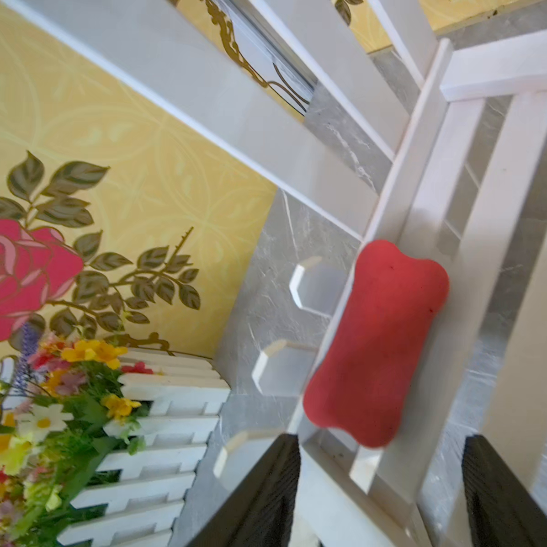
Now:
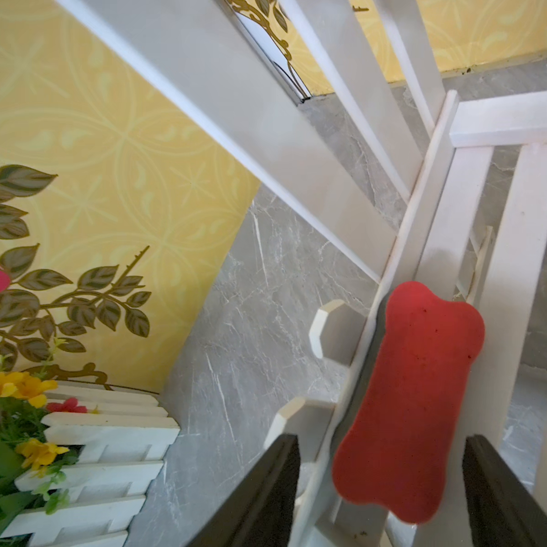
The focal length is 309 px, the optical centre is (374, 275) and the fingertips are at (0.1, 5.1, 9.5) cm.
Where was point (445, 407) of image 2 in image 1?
[405, 354]
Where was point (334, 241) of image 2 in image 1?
[312, 205]
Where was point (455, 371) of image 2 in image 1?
[416, 322]
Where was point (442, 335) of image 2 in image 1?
[405, 290]
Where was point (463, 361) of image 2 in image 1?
[425, 314]
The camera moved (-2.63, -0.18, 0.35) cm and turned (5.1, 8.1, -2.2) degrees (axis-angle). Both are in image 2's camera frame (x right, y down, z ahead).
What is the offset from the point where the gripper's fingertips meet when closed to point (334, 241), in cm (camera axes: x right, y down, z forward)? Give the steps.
Same point in image 1: (312, 205)
Lens distortion: small
Without the rotation = (312, 205) rotated by (-5.1, -8.1, 2.2) degrees = (269, 228)
Shift in x = 269 - 334 = -65 px
Pixels from centre = 269 - 374 = -105 px
Depth = (focal length × move right - pixels from centre × move ahead) / shift = (309 × (-2.63) - (-105) × 0.35) / (-65) = (-812.67 - (-36.75)) / (-65) = -775.92 / (-65) = 11.9 cm
Right of the camera = (x - centre x) × depth / focal length = (334 - 374) × 11.9 / 309 = -1.5 cm
Down from the camera = (y - centre y) × depth / focal length = (241 - 275) × 11.9 / 309 = -1.3 cm
From the fingertips = (right, down, depth) - fingertips = (-1.5, -1.3, 11.9) - (0.1, 5.1, 9.5) = (-1.6, -6.4, 2.4) cm
Between the fingers? no
